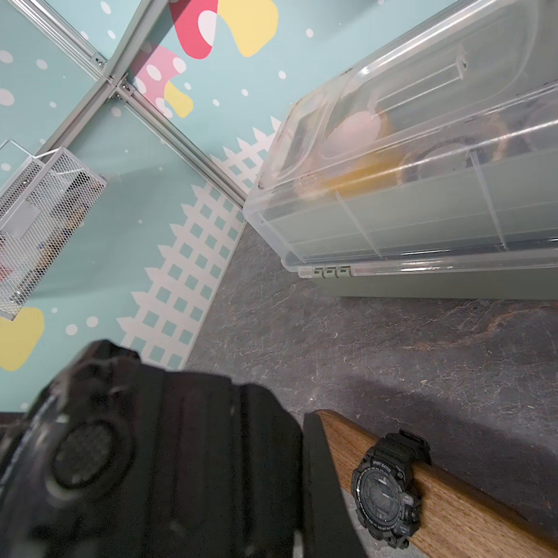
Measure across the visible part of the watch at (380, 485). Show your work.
Physical size ≈ 5.2 cm
Edges: (352, 480), (418, 492)
Apparent size = sqrt((418 - 352)^2 + (492 - 480)^2) = 67 px
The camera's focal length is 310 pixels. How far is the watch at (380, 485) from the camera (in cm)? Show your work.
Distance from the camera = focal length * physical size / apparent size = 310 * 5.2 / 67 = 24.1 cm
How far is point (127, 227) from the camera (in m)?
0.721
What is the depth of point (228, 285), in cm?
75.9
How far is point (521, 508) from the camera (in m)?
0.260
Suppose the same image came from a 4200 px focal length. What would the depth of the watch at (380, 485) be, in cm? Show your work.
Distance from the camera = focal length * physical size / apparent size = 4200 * 5.2 / 67 = 326.0 cm
